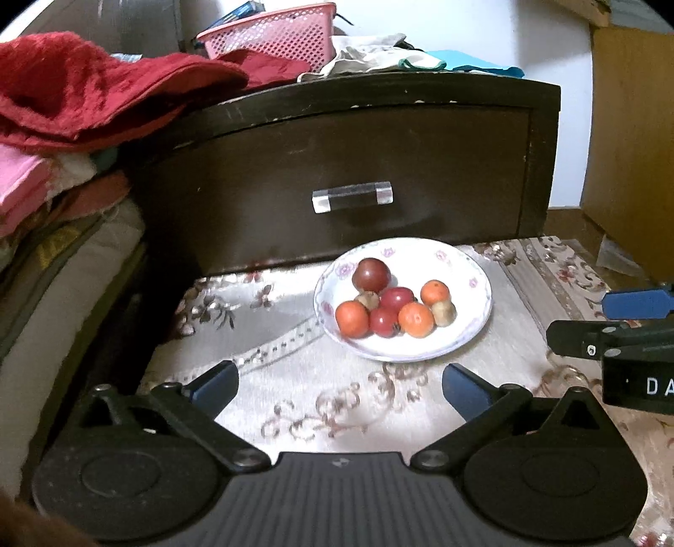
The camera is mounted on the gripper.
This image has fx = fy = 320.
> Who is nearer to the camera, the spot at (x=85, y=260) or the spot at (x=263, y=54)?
spot at (x=85, y=260)
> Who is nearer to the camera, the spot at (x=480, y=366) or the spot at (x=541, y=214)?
spot at (x=480, y=366)
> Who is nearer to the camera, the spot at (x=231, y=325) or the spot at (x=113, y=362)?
spot at (x=113, y=362)
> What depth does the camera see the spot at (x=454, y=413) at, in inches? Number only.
9.1
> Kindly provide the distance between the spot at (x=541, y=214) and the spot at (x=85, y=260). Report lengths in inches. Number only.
22.3
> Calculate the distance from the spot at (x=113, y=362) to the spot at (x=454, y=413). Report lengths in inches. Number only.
13.5
